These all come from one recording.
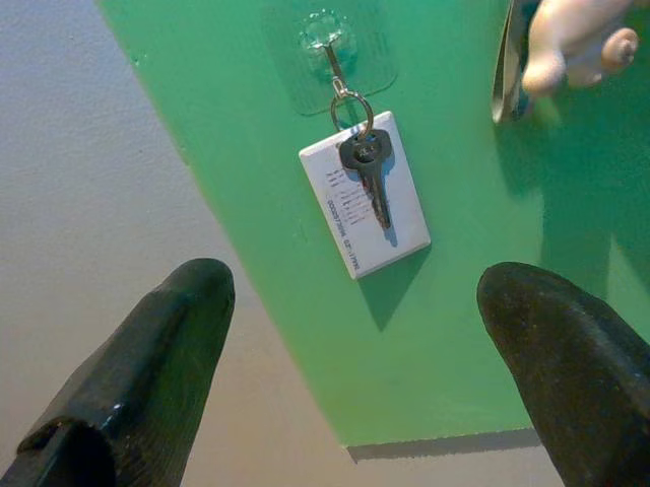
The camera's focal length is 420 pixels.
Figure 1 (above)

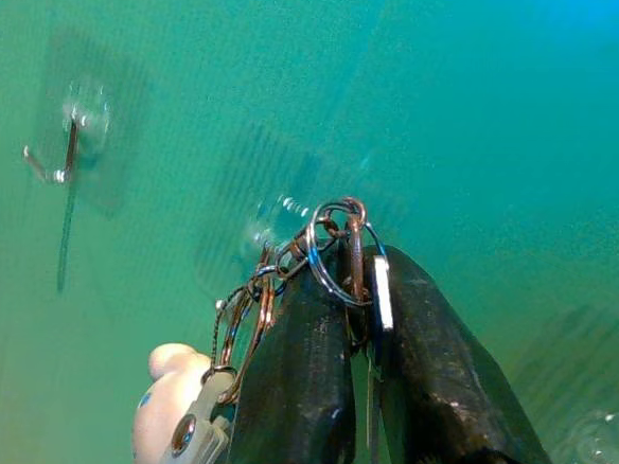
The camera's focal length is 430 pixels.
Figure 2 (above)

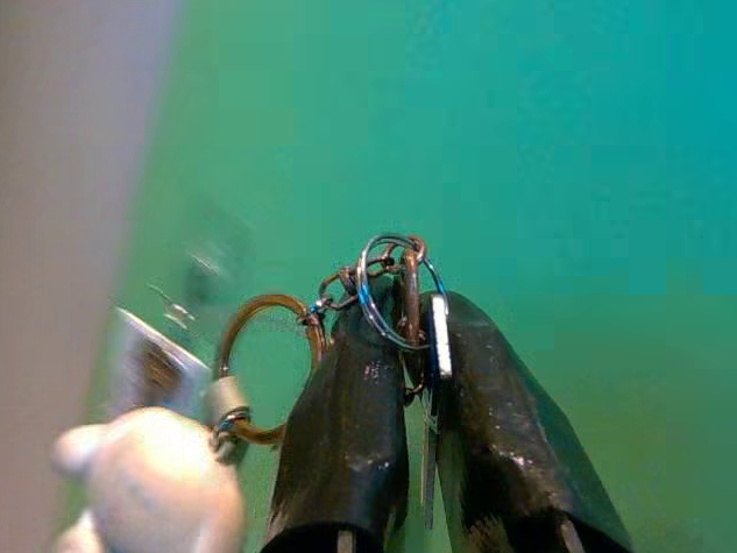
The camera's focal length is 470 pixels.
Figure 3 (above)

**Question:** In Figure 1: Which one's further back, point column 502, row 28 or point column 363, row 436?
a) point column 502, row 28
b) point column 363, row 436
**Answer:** b

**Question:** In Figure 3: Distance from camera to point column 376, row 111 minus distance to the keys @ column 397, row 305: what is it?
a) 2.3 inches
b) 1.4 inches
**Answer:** a

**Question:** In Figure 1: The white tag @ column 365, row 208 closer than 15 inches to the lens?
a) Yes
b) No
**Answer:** a

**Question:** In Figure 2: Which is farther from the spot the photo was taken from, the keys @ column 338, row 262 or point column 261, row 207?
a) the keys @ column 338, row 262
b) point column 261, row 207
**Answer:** b

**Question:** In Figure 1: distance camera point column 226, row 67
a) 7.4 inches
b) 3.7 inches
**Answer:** a

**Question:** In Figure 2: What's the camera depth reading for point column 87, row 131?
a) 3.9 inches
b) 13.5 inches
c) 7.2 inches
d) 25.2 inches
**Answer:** c

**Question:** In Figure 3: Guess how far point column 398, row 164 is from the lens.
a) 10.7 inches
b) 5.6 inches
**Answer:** b

